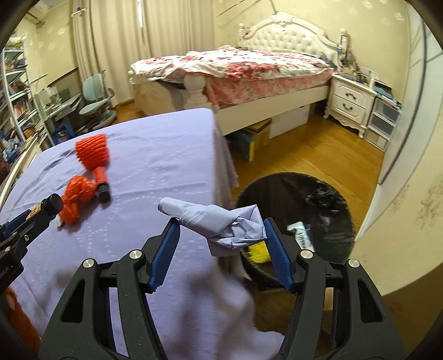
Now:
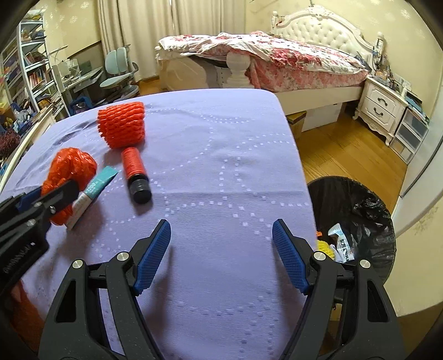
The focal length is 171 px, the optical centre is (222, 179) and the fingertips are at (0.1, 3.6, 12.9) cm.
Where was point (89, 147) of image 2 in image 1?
[71, 171]
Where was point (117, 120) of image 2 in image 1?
[88, 148]
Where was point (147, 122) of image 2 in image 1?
[111, 148]
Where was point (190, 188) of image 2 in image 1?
[132, 190]
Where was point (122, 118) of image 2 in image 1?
[92, 147]
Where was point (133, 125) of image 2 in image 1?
[100, 151]
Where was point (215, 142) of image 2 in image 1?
[153, 157]
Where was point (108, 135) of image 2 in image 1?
[83, 160]
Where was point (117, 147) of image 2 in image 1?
[90, 168]
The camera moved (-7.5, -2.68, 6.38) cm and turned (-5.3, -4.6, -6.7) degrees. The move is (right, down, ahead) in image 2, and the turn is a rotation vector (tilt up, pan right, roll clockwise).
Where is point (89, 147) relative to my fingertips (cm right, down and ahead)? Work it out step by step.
Match in image 1: (71, 171)
Lens distortion: too large to triangulate
Depth ≈ 22.0 cm
Right of the camera ≈ -22.4 cm
Down from the camera ≈ -5.3 cm
Offset = (right, down, depth) - fingertips = (-22.4, -5.3, 22.0) - (0.1, 3.6, 12.9) = (-22.5, -8.9, 9.1) cm
Is that point where the fingertips would close? no
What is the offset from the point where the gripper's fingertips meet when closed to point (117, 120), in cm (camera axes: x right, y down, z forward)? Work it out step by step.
Match in image 1: (88, 148)
Lens distortion: too large to triangulate
Depth ≈ 17.2 cm
Right of the camera ≈ -12.8 cm
Down from the camera ≈ -7.2 cm
Offset = (right, down, depth) - fingertips = (-12.8, -7.2, 17.2) - (0.1, 3.6, 12.9) = (-12.9, -10.8, 4.3) cm
Is that point where the fingertips would close? no
